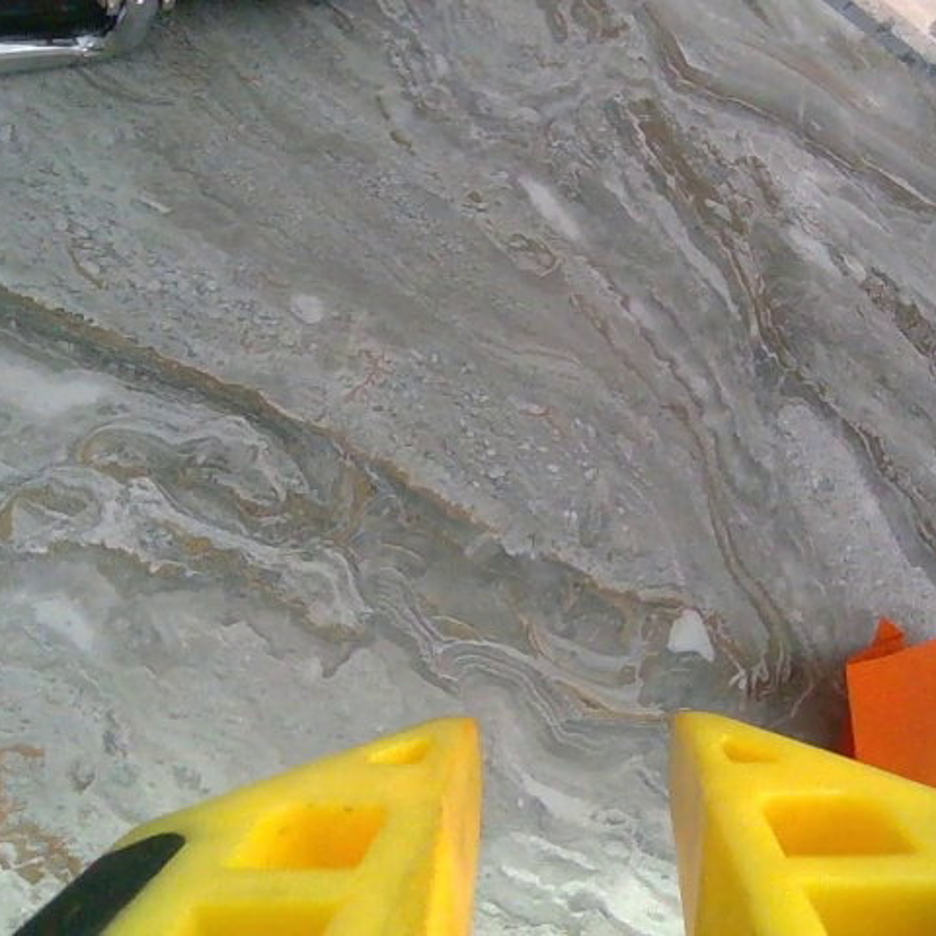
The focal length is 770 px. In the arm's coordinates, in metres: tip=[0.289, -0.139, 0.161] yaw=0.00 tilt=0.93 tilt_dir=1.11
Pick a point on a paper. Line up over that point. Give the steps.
Paper: pixel (909, 706)
Spot straight below the gripper: (300, 754)
Error right in the image ≈ 0.241 m
Error up in the image ≈ 0.020 m
Image right, in the arm's axes = (cos(yaw), sin(yaw)) = (cos(0.00), sin(0.00)) = (1.000, 0.000)
Image up, in the arm's axes = (-sin(yaw), cos(yaw)) = (0.000, 1.000)
Move = error right × image right + error up × image up = 0.241 × (1.000, 0.000) + 0.020 × (0.000, 1.000) = (0.241, 0.020) m
New position = tip + move = (0.289, -0.139) + (0.241, 0.020) = (0.530, -0.119) m
Length of the move = √(0.241² + 0.020²) = 0.242 m
Lined up already (within 0.02 m)? 0.242 ≥ 0.02, so no
